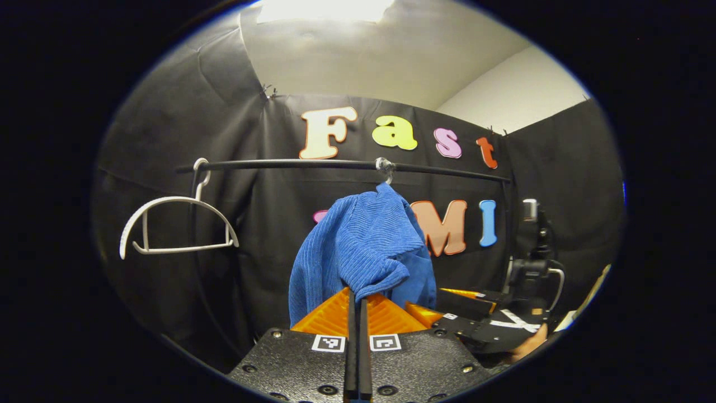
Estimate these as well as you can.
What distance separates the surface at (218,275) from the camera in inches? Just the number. 15.7
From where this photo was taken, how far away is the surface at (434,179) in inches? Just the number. 29.1
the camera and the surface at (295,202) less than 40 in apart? yes
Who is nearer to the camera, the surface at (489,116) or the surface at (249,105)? surface at (249,105)
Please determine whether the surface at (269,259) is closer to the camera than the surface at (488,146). yes
